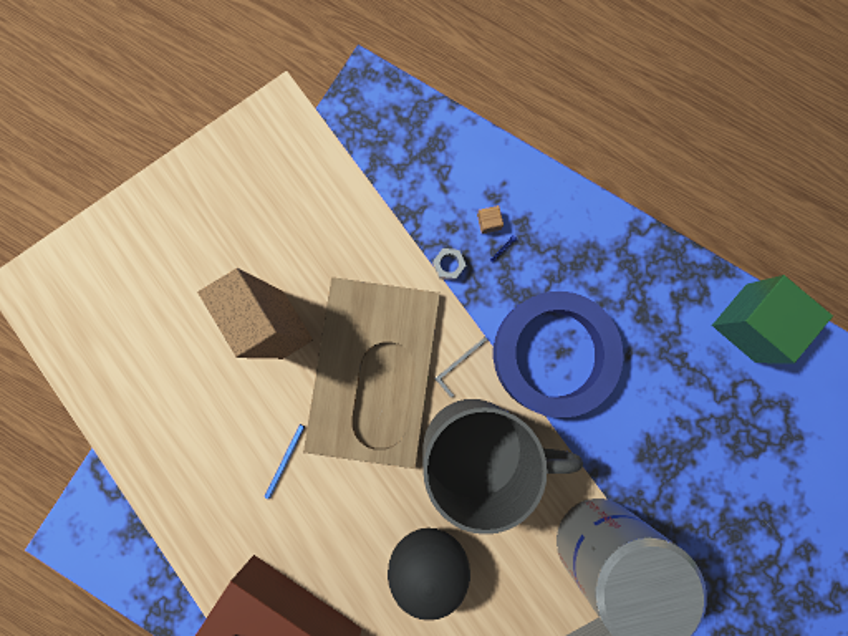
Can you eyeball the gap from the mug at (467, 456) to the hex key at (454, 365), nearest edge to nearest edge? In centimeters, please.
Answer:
0.5
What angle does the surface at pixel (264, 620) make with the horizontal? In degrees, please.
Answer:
0
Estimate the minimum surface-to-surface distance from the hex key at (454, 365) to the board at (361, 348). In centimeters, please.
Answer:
0.6
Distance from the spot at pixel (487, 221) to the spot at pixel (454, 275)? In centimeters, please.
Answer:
5.7
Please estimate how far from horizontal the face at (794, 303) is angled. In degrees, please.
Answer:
0
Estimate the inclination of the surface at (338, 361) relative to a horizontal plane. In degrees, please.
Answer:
0
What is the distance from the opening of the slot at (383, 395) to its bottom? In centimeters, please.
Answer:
1.0
